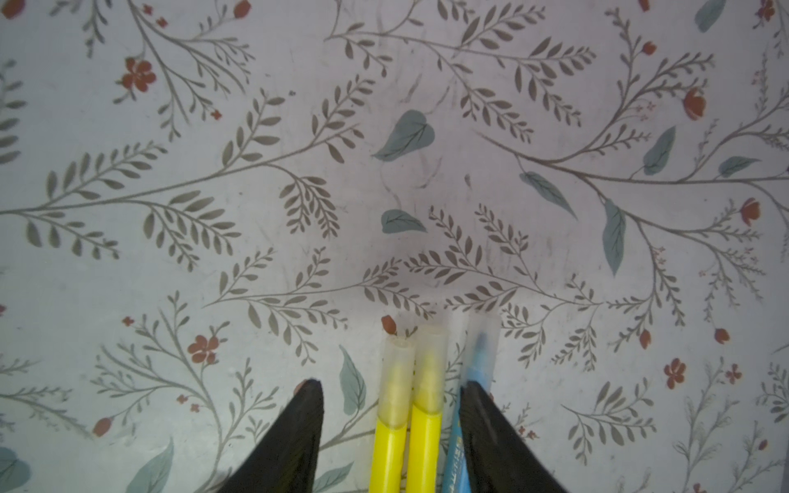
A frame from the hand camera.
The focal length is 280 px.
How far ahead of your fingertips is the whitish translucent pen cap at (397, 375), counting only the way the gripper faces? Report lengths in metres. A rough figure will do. 0.03 metres.
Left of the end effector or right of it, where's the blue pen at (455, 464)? Right.
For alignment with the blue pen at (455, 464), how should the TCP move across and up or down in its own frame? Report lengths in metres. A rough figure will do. Right: 0.03 metres, down: 0.07 metres.
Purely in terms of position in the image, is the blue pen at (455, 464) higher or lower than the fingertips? Lower.
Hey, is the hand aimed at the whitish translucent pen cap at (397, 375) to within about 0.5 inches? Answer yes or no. No.
